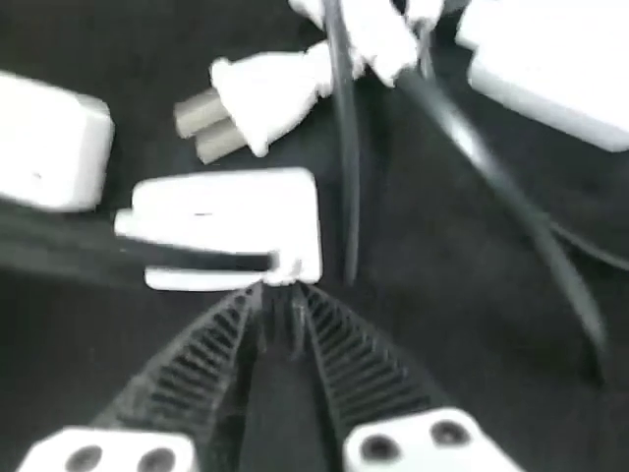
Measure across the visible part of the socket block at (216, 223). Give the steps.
Real span ~ 3.6 cm
Endpoints: (213, 171), (221, 290)
Span in the image = sqrt((221 - 213)**2 + (290 - 171)**2) = 119 px
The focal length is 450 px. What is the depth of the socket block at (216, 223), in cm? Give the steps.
Distance from the camera = focal length * real span / span in the image = 450 * 3.6 / 119 = 13.6 cm
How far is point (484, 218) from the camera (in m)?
0.135
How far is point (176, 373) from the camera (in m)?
0.092
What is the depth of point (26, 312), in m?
0.142
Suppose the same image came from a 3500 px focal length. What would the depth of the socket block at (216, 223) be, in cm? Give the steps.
Distance from the camera = focal length * real span / span in the image = 3500 * 3.6 / 119 = 105.9 cm
